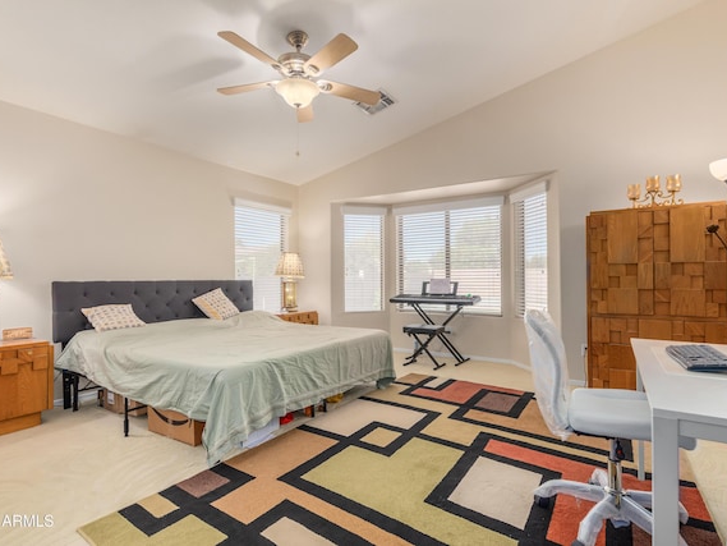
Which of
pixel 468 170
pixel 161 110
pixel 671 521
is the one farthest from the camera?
pixel 468 170

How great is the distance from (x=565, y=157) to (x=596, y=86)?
0.70 meters

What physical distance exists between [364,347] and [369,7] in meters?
2.65

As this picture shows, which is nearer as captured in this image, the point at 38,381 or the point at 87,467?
the point at 87,467

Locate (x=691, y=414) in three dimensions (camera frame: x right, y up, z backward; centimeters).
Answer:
(85, -37, -96)

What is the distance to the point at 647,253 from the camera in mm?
3058

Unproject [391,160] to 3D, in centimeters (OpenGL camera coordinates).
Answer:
(38, 150, -508)

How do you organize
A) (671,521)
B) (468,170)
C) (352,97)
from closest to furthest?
(671,521), (352,97), (468,170)

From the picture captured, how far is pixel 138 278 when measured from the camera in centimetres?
396

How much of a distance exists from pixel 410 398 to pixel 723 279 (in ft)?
8.61

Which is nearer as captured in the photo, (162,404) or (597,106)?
(162,404)

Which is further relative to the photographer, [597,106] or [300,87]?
[597,106]

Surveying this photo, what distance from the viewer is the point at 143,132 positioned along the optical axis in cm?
381

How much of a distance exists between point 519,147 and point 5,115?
469 centimetres

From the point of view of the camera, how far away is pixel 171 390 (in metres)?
2.46

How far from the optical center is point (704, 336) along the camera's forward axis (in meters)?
2.87

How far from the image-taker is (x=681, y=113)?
10.8ft

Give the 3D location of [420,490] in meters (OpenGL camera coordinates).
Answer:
(0.31, -1.15, -2.01)

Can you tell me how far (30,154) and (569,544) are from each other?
4.58 m

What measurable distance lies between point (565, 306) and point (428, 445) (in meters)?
2.22

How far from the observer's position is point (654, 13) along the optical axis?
127 inches

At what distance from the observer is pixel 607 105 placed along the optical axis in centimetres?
362

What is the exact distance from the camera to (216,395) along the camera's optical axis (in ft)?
7.39
